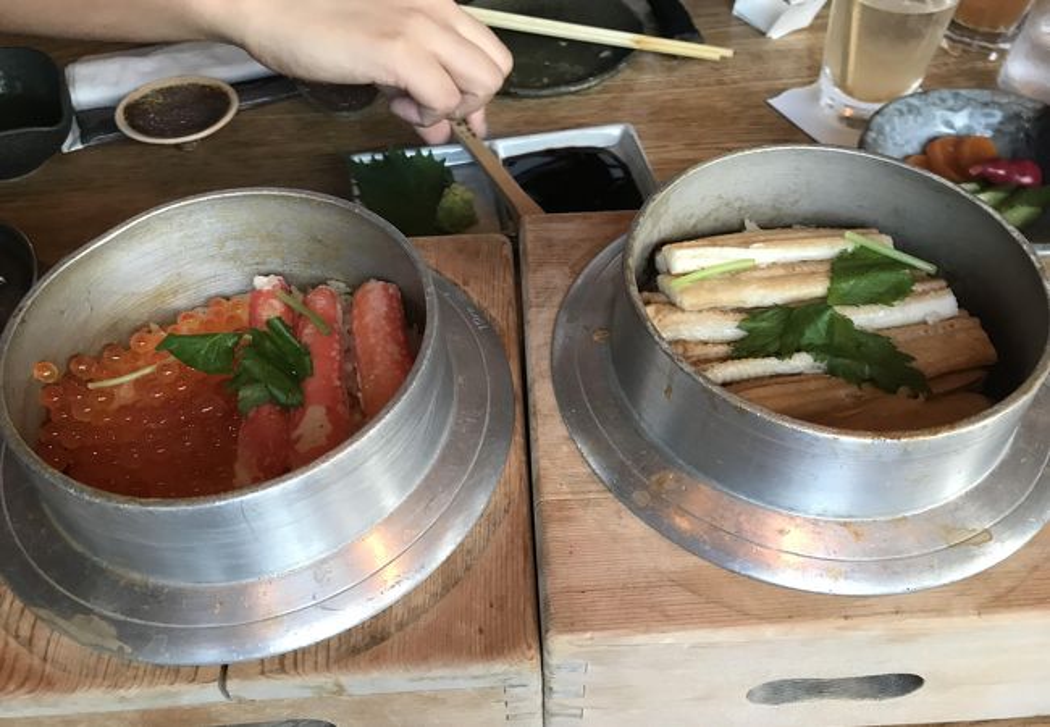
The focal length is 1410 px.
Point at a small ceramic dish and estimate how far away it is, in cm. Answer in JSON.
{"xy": [966, 120], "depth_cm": 69.9}
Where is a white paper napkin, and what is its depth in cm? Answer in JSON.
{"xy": [154, 67], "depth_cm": 79.4}
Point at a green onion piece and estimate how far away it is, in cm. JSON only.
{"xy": [890, 252], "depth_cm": 57.7}
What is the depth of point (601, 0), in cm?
86.1
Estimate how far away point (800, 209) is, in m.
0.610
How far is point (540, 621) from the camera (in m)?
0.507
